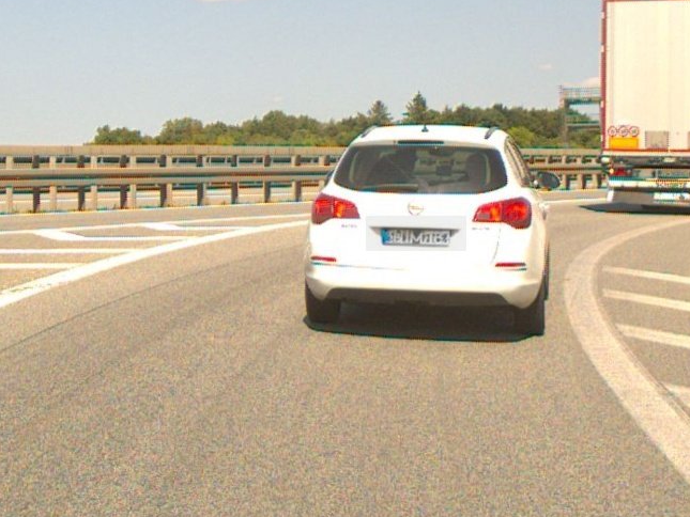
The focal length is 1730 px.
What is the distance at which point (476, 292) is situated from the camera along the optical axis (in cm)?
1178

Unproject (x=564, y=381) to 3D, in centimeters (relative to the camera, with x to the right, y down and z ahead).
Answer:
(132, 71, 1079)

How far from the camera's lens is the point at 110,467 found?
7611 mm

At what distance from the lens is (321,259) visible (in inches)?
470

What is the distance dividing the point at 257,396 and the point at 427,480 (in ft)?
7.05

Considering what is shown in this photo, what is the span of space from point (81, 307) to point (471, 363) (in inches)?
143

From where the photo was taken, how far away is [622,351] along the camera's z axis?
12.2 metres

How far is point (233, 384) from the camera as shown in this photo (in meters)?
10.1

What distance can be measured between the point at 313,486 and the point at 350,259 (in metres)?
4.66

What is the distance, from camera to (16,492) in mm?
7088

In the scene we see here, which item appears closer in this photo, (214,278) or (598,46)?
(214,278)

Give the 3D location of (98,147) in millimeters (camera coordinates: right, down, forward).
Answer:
(-4607, -1963, 32090)

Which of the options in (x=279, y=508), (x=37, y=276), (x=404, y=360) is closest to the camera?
(x=279, y=508)

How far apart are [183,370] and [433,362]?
1783mm

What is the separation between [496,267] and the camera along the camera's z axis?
11.7m

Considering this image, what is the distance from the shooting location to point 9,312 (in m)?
13.0

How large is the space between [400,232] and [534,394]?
6.72 feet

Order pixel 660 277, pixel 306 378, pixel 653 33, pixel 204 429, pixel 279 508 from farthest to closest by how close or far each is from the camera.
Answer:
pixel 653 33
pixel 660 277
pixel 306 378
pixel 204 429
pixel 279 508

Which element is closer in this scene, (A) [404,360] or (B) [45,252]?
(A) [404,360]

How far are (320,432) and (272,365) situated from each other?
2.45 meters

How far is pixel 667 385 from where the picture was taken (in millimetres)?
10816

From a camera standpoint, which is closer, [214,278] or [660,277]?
[214,278]

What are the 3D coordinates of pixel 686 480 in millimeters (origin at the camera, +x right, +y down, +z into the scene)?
(1478, 914, 7875)
